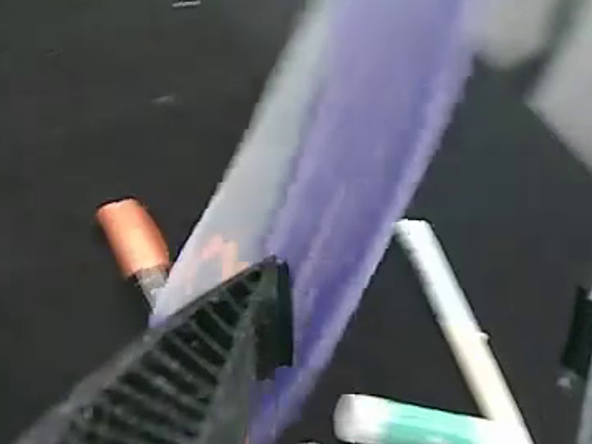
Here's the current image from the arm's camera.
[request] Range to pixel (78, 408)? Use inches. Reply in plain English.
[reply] Pixel (78, 408) has a depth from the camera of 3.7in.
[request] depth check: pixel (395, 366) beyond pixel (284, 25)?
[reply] no
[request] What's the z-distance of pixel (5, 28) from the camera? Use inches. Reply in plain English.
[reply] Pixel (5, 28) has a depth from the camera of 16.5in.
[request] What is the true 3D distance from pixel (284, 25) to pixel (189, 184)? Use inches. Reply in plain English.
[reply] Measured in 3D, the distance from pixel (284, 25) to pixel (189, 184) is 7.0in.
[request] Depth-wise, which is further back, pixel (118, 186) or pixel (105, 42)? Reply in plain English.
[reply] For pixel (118, 186) versus pixel (105, 42), the deeper object is pixel (105, 42).
